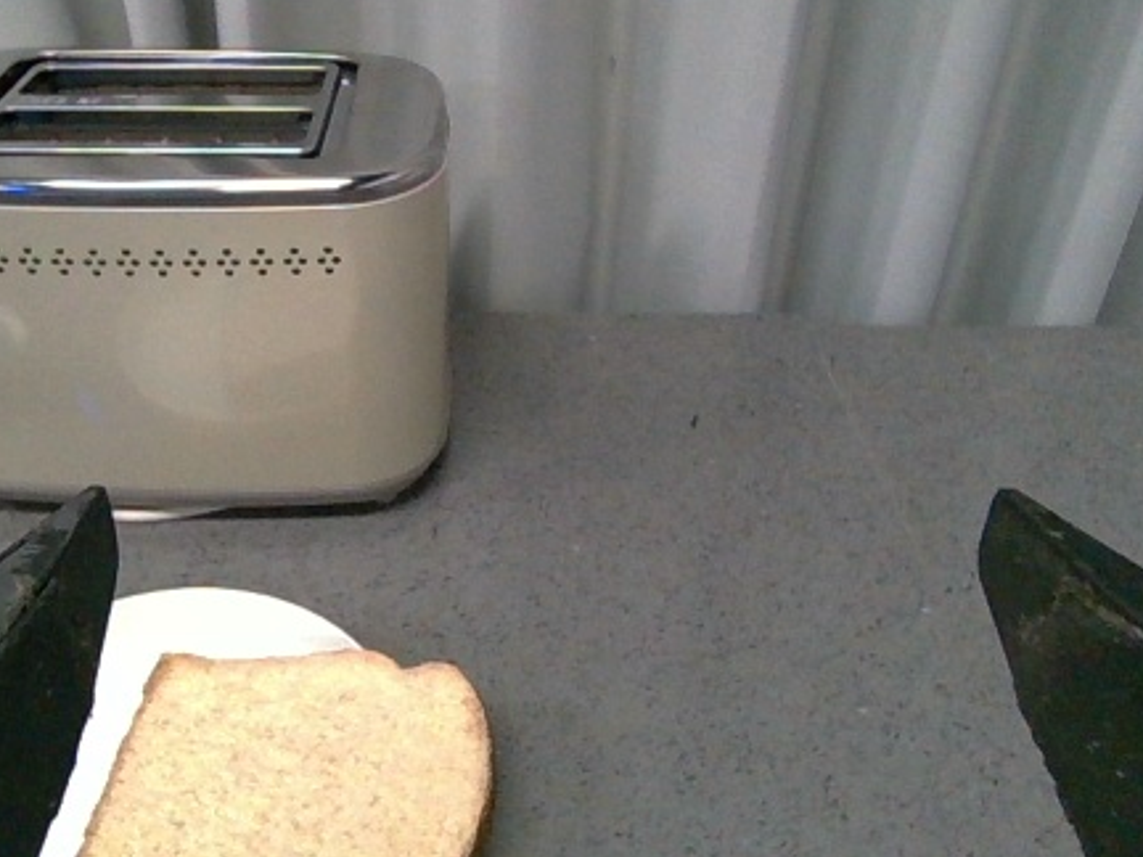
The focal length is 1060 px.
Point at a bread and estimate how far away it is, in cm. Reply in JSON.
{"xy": [308, 776], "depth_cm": 36.0}
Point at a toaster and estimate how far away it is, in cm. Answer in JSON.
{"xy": [160, 265], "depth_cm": 42.2}
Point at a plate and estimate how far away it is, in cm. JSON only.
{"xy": [202, 622], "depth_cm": 43.6}
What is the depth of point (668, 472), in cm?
53.4
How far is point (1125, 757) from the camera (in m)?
0.080
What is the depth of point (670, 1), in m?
0.603
